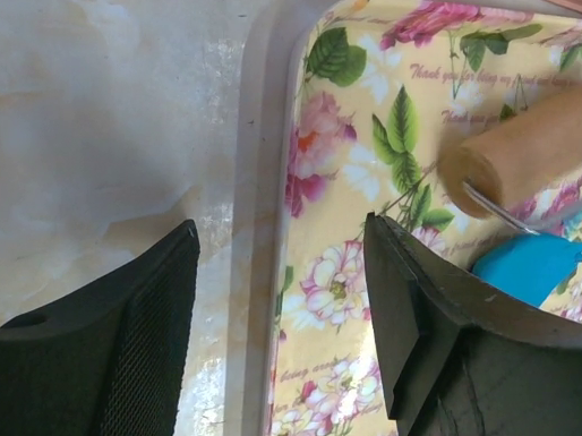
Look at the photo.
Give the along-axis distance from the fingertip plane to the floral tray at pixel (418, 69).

Roughly 2.4 inches

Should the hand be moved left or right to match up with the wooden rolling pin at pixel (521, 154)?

Right

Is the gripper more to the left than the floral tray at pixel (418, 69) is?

Yes

